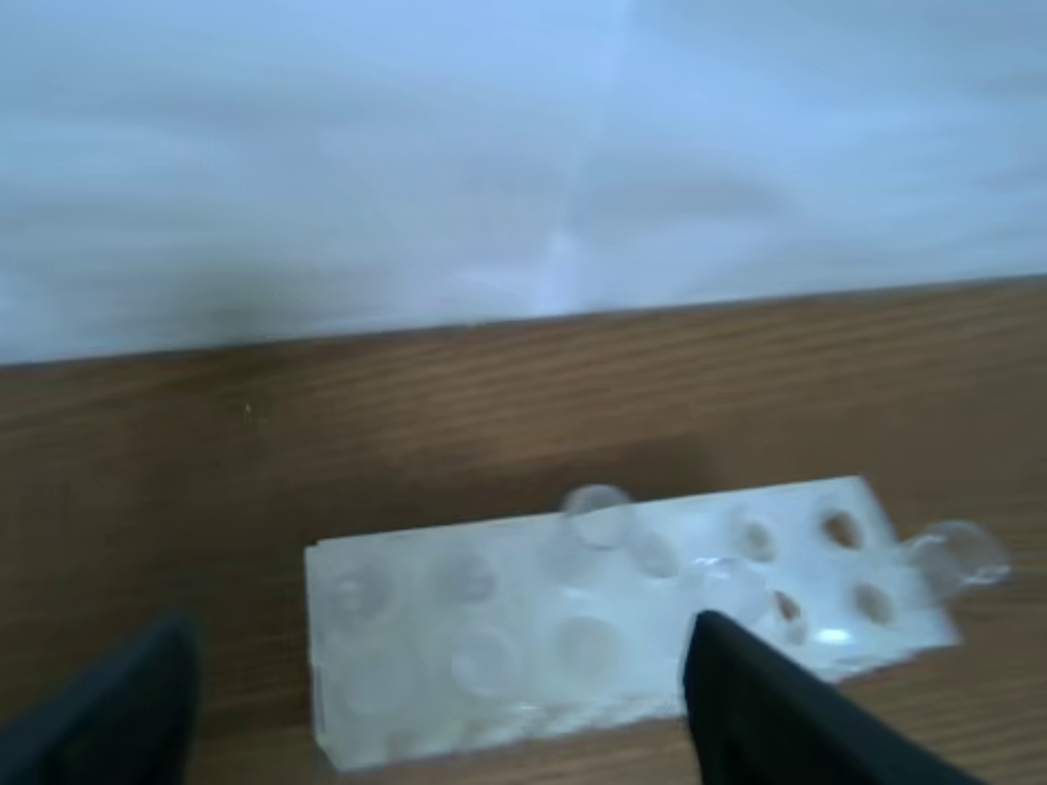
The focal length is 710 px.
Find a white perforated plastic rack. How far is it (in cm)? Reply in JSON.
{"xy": [502, 624], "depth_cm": 19.4}
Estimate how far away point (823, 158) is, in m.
0.316
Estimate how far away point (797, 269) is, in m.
0.379
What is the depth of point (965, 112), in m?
0.307
